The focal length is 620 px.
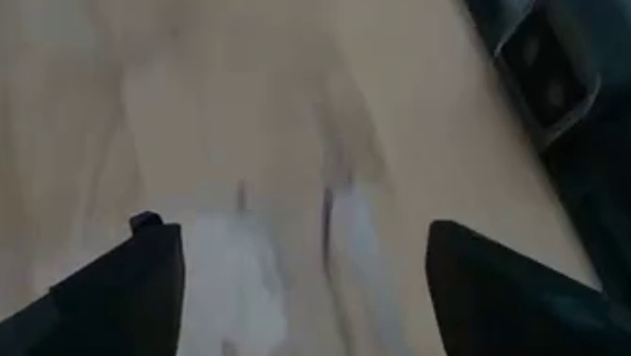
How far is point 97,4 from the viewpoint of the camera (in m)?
0.259

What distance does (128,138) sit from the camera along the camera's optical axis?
0.238 m

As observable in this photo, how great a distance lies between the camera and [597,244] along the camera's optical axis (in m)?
0.237

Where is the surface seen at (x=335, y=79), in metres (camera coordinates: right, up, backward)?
(0.008, 0.041, -0.255)

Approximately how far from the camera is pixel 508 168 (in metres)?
0.246

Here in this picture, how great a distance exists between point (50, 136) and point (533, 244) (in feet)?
0.622

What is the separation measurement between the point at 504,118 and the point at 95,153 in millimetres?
163

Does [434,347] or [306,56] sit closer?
[434,347]

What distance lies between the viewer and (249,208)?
0.232m

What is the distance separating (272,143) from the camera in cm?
24.2

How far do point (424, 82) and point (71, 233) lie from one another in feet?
0.499

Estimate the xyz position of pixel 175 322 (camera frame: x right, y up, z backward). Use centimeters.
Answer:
(-2.2, -2.3, -9.8)

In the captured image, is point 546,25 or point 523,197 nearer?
point 546,25

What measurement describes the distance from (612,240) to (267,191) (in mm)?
128

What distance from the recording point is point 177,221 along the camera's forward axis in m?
0.228

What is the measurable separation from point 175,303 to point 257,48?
17.7 cm

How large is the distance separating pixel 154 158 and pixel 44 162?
1.70 inches

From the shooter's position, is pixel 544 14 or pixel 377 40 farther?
pixel 377 40

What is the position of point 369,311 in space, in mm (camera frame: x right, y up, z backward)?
(18, -47, -222)

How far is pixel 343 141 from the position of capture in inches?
9.64

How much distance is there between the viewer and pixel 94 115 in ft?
0.789
